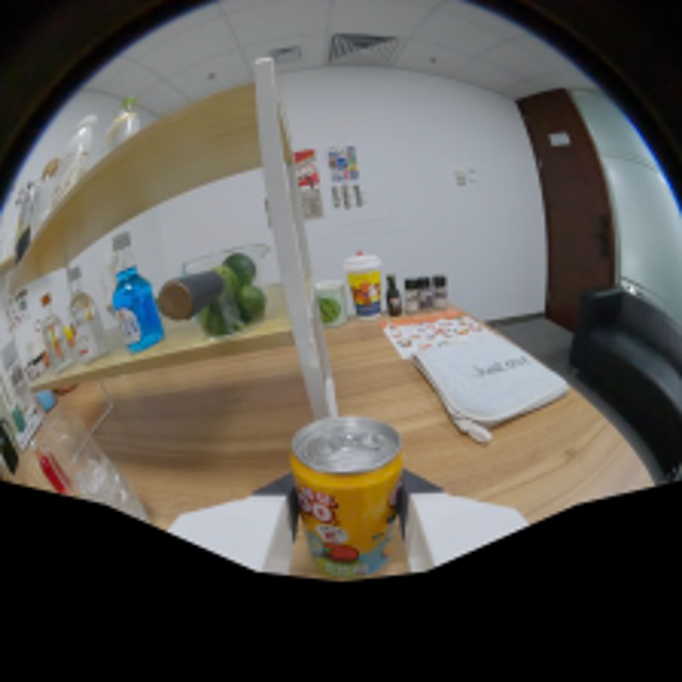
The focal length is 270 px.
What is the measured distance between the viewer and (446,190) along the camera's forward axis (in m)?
1.75

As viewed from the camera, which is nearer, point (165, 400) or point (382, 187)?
point (165, 400)

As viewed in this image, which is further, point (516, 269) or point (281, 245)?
point (516, 269)

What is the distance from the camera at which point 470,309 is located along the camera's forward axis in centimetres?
216.2

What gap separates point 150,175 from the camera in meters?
0.16

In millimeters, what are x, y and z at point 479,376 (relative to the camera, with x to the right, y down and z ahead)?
(183, 44, 318)

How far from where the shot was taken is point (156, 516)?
0.18 meters

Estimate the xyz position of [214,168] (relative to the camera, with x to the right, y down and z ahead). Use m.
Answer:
(-0.142, -0.196, 0.225)

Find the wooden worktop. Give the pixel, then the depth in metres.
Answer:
(229, 418), 0.342 metres

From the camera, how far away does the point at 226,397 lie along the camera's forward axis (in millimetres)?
395

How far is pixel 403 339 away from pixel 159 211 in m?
2.17

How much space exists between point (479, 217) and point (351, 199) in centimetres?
110.2

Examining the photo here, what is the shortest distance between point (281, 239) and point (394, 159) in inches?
80.75

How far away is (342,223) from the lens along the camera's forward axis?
180.3cm

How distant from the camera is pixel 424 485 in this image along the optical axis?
0.10 m

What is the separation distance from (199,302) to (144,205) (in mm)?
291

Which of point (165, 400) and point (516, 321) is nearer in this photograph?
point (165, 400)

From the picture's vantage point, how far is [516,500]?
0.530 ft
